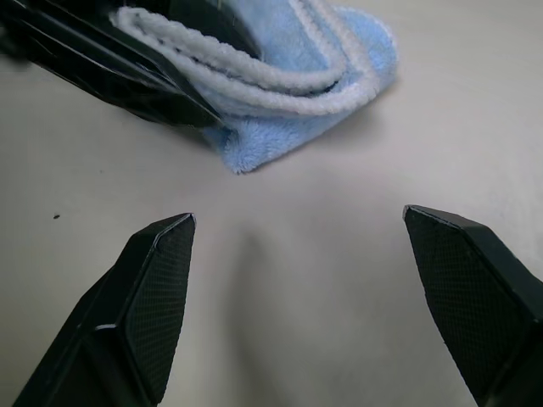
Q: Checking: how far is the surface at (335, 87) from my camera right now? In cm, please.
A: 13.8
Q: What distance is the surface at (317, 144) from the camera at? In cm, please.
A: 16.1
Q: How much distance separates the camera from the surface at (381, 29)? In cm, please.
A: 16.5
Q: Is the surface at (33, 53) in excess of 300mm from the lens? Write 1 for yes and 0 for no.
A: 0
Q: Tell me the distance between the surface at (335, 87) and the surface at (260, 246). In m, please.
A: 0.072
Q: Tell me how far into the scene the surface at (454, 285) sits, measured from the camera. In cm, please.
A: 7.4
